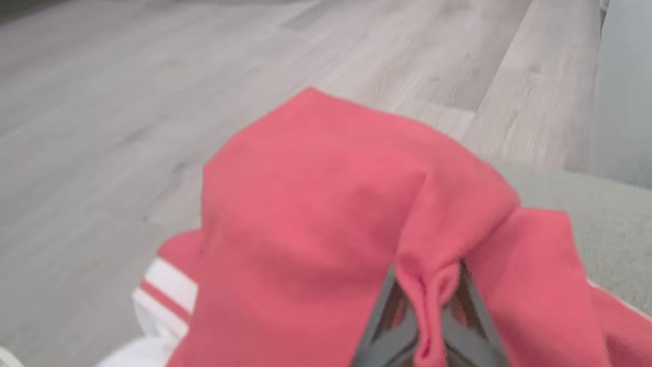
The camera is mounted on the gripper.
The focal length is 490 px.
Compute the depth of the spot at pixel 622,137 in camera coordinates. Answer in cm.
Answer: It's 55.1 centimeters away.
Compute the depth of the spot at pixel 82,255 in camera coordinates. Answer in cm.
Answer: It's 84.2 centimeters away.
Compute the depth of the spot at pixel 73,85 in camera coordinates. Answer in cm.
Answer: It's 136.2 centimeters away.
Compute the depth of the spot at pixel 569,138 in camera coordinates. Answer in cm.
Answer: It's 104.8 centimeters away.
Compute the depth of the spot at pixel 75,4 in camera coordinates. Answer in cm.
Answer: It's 189.0 centimeters away.
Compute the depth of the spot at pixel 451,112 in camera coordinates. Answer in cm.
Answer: It's 116.5 centimeters away.
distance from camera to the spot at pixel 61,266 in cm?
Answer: Depth: 82.4 centimeters.
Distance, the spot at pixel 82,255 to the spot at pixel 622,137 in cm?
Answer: 81.6 centimeters
